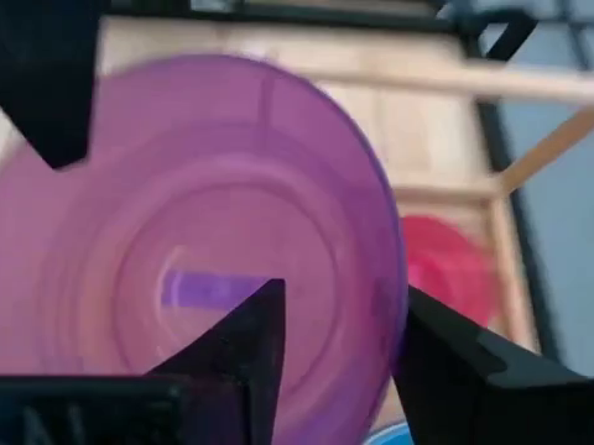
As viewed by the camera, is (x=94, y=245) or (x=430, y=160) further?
(x=430, y=160)

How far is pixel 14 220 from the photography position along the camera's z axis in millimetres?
116

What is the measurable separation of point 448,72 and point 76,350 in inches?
10.09

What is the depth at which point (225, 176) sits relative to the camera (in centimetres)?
14.1

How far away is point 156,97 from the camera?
4.97 inches

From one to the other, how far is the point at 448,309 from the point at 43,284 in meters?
0.12

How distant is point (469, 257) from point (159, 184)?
0.32 meters

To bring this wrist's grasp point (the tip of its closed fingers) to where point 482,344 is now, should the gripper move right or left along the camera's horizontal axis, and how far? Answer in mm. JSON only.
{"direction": "right", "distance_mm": 22}

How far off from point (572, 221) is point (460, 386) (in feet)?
5.48

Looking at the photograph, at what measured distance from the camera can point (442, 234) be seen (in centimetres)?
37.4

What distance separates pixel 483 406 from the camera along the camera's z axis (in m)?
0.06

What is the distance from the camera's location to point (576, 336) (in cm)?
127.5

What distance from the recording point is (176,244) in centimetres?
14.4

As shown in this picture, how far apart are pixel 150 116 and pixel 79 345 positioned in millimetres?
78

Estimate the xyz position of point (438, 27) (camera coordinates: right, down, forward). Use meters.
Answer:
(0.175, -0.241, 0.495)

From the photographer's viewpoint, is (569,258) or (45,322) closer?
(45,322)

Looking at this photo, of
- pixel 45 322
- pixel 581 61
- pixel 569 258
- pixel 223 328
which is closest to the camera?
pixel 223 328

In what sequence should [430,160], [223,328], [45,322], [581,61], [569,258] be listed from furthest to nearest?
1. [581,61]
2. [569,258]
3. [430,160]
4. [45,322]
5. [223,328]

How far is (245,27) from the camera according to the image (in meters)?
0.47

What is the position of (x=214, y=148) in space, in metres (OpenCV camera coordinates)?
(-0.028, -0.025, 0.137)

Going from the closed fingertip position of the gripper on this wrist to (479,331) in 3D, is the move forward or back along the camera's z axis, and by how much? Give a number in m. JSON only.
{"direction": "back", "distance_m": 0.037}

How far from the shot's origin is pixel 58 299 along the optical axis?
127 mm

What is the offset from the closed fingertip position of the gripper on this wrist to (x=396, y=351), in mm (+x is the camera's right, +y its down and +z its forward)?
(14, 10, -19)

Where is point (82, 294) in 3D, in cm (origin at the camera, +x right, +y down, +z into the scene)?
(-7.3, 2.4, 13.3)

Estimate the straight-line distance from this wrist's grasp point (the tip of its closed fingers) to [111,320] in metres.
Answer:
0.08

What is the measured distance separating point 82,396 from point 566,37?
90.16 inches

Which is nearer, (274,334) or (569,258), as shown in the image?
(274,334)
